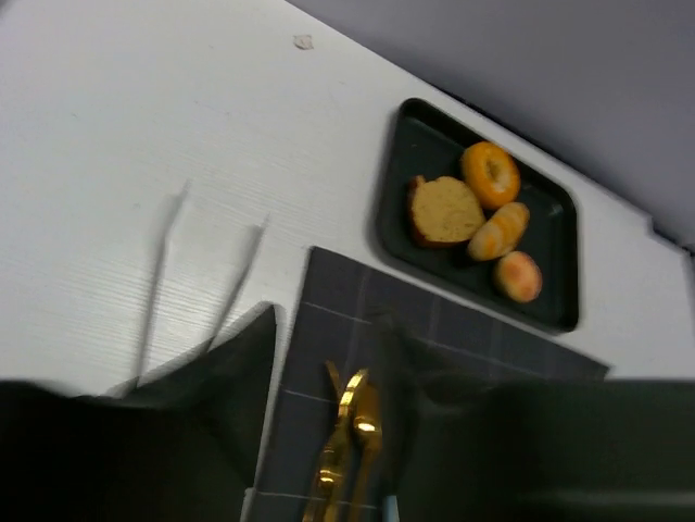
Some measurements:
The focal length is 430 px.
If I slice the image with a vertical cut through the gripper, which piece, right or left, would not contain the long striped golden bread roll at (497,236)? left
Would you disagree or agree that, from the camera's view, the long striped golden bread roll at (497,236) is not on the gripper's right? disagree
